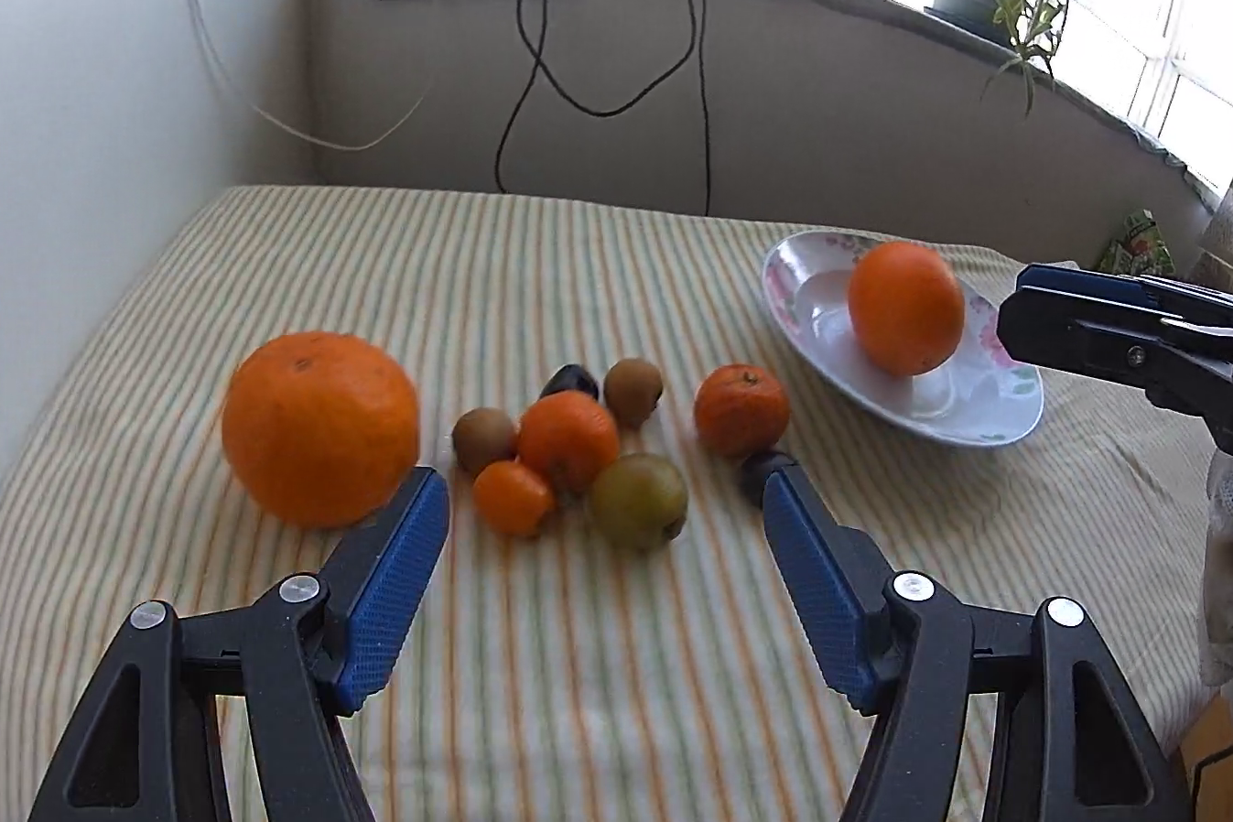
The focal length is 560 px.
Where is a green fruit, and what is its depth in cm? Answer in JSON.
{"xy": [637, 499], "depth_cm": 17.9}
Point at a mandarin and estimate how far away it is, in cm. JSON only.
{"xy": [740, 409], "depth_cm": 21.4}
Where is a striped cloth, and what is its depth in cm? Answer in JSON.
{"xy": [527, 682], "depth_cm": 14.6}
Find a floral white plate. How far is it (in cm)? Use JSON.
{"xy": [974, 416], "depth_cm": 24.9}
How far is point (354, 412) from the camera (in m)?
0.161
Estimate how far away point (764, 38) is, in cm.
49.4
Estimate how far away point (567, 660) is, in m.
0.154
